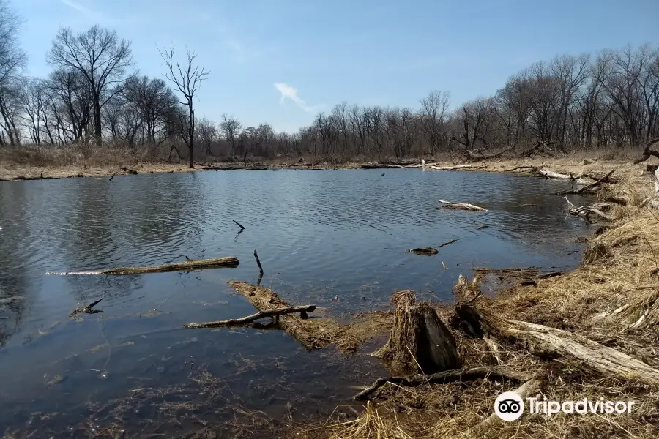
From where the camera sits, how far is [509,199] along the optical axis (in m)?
22.8

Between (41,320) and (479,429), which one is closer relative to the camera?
(479,429)

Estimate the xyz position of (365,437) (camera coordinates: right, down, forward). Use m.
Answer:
(0.35, 2.10, 3.73)

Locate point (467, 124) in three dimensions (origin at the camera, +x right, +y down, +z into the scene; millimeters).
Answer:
(23921, -16434, 67375)

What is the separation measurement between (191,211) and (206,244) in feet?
23.3

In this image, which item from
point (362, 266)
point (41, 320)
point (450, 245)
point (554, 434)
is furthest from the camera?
point (450, 245)

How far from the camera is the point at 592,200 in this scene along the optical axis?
21.3 metres

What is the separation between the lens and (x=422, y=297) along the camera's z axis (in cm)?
794

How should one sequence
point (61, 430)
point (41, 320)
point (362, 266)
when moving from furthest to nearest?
1. point (362, 266)
2. point (41, 320)
3. point (61, 430)

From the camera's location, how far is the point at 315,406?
4562mm

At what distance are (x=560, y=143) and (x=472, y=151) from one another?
11989mm

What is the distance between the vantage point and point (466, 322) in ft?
18.1

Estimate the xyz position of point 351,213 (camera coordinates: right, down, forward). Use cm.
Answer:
(103, -30, 1847)

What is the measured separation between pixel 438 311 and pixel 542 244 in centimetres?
781

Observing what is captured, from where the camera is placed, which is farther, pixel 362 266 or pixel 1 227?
pixel 1 227

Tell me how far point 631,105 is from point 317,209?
190 ft

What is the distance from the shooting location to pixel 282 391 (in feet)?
16.0

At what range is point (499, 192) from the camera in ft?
85.1

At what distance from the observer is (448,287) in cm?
857

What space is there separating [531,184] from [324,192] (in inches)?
659

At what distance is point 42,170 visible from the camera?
38438 millimetres

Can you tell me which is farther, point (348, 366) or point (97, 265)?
point (97, 265)

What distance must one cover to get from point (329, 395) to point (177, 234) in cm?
1075
